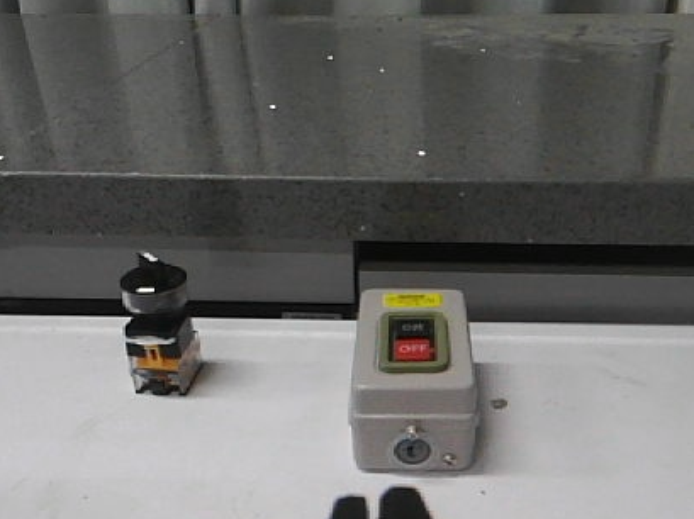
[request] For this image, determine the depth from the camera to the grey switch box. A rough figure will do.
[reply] 377 mm
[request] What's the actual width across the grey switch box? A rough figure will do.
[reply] 56 mm
